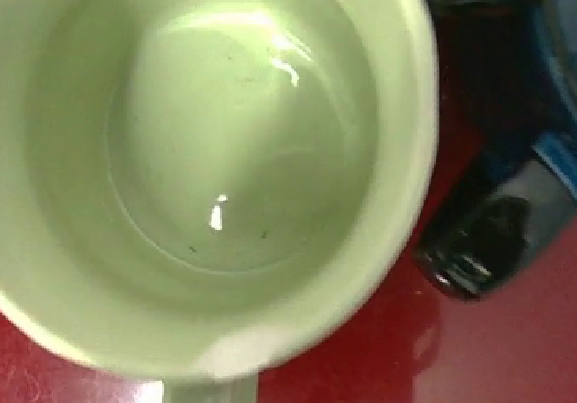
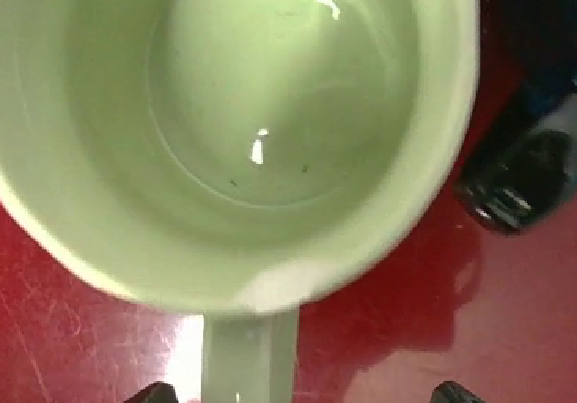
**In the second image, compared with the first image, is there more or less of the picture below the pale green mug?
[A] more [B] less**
[A] more

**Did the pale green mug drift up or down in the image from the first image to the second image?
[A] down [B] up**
[B] up

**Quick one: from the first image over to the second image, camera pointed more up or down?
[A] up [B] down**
[B] down

